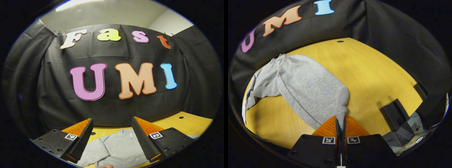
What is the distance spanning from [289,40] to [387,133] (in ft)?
2.763

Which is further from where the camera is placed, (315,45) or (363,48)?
(315,45)

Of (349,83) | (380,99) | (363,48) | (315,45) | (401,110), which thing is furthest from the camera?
(315,45)

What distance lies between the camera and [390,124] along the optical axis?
11.2 cm

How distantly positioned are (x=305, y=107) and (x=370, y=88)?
17.9 cm

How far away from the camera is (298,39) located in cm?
46.0

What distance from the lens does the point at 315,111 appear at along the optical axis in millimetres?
158

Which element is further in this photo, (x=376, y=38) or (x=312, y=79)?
(x=376, y=38)

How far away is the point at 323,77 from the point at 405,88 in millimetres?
274

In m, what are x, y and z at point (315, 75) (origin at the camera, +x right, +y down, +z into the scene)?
(-0.083, -0.033, 0.239)

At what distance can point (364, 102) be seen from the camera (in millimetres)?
167

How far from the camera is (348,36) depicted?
59.8 centimetres

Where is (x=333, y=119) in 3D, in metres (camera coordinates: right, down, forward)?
(-0.011, 0.073, 0.121)

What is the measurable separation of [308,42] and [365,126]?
734mm

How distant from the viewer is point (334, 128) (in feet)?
0.297

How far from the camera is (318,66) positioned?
262 mm

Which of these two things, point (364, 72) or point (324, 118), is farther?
point (364, 72)

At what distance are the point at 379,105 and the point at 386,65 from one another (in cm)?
19.9

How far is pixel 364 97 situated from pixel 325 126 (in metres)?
0.121

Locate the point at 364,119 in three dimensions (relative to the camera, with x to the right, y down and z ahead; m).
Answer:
(0.054, 0.087, 0.139)

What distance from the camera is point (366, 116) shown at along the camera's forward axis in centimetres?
14.2

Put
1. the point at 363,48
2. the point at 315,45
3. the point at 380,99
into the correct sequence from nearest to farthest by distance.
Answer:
the point at 380,99 → the point at 363,48 → the point at 315,45

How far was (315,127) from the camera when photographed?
0.128 metres
